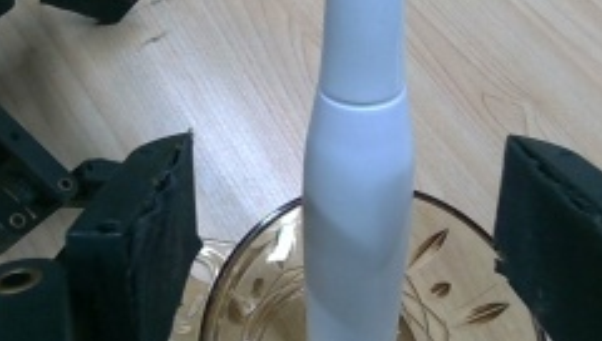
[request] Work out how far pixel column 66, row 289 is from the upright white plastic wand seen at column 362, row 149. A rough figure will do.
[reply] 44mm
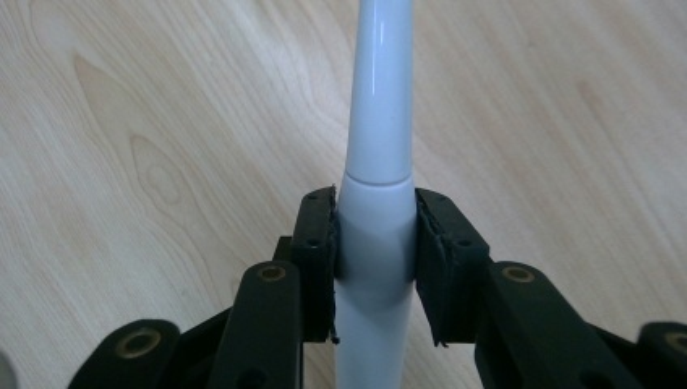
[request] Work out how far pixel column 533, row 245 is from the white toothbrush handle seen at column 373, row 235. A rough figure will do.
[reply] 147mm
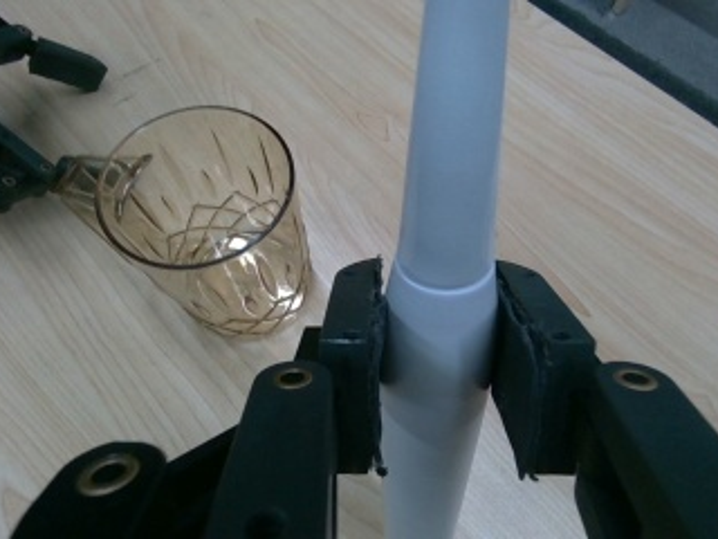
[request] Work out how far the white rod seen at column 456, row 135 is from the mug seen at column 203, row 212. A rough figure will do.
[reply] 222mm
